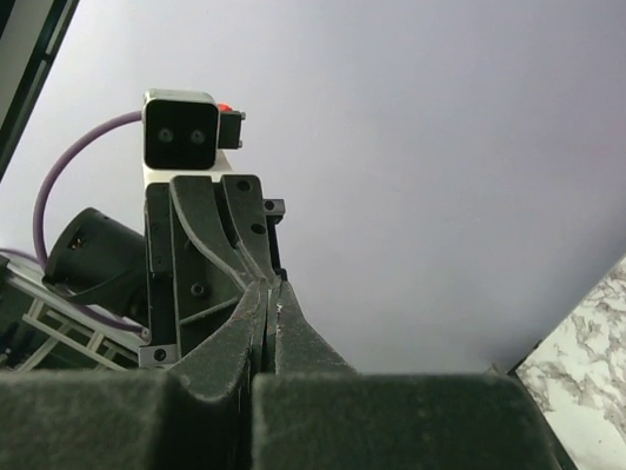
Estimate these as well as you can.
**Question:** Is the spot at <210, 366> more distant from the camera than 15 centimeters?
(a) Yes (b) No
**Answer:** b

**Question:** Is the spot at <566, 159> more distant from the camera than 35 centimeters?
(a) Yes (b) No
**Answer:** a

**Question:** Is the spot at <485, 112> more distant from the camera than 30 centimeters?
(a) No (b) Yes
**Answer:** b

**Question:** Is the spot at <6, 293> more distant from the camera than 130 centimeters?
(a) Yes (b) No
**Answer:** b

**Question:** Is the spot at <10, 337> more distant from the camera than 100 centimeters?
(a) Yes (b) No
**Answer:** a

